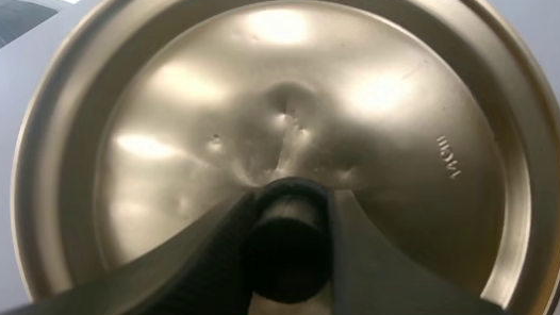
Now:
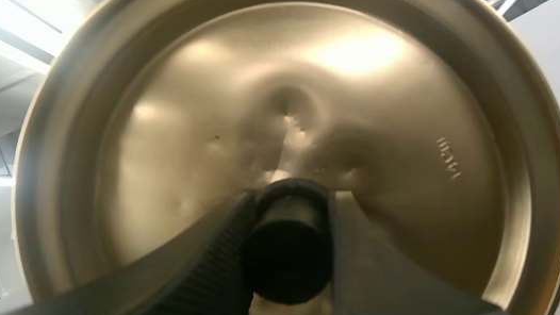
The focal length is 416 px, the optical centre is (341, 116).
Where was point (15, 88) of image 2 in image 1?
out of view
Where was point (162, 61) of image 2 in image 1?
moved
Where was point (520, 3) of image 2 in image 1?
out of view
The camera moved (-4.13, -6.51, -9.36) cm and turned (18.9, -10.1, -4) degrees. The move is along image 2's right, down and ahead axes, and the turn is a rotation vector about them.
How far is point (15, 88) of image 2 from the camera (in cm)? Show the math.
Match in image 1: out of view, so can't triangulate
Depth by eye ~ 233.0 cm
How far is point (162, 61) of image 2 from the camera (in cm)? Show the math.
Match in image 1: it moved, so can't triangulate
Depth by eye ~ 15.3 cm
